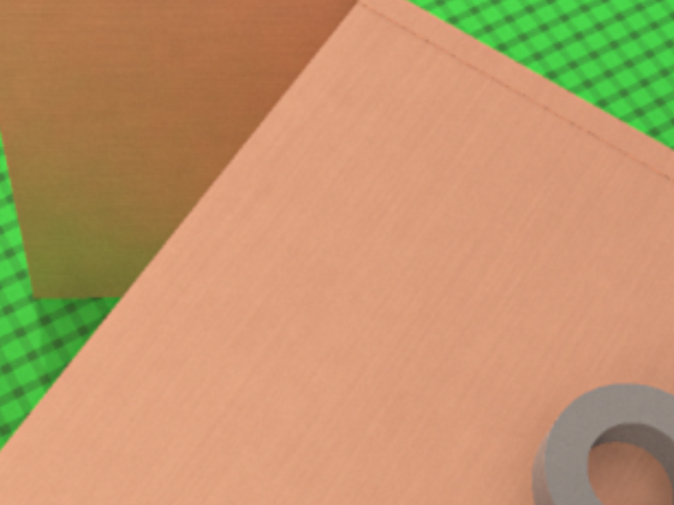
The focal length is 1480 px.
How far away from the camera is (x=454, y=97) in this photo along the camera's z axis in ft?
1.781

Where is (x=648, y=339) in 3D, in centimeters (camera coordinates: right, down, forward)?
(10.4, 2.9, 50.9)

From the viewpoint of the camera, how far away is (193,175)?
0.683 metres

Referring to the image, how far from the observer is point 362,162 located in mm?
527

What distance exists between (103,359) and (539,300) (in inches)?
5.83

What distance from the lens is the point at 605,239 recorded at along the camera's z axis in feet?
1.718

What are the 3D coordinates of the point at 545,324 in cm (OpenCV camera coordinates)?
(7.0, 2.4, 50.7)

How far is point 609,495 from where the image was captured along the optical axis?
19.05 inches

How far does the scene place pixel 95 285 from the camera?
2.579 feet

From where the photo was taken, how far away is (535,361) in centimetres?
50.1

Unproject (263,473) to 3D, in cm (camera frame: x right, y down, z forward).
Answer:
(-2.3, 7.0, 47.5)

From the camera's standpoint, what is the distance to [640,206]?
0.531 metres

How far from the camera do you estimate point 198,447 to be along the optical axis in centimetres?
47.6
